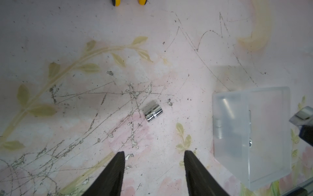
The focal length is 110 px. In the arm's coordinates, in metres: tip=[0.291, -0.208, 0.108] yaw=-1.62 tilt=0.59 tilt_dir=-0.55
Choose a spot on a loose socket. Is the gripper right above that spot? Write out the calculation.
Loose socket: at (153, 112)
Where the gripper would land: (137, 130)
Error right in the image ≈ 0.023 m
Error up in the image ≈ 0.027 m
Image right, in the arm's axes = (cos(yaw), sin(yaw)) = (cos(-1.62), sin(-1.62)) = (-0.049, -0.999)
Image up, in the arm's axes = (-sin(yaw), cos(yaw)) = (0.999, -0.049)
Move = error right · image right + error up · image up = 0.023 · (-0.049, -0.999) + 0.027 · (0.999, -0.049) = (0.026, -0.024) m
Target = tip + move = (0.291, -0.208) + (0.026, -0.024) = (0.317, -0.232) m
Distance to move = √(0.026² + (-0.024)²) = 0.035 m
Lined up (within 0.02 m)? 0.035 ≥ 0.02, so no
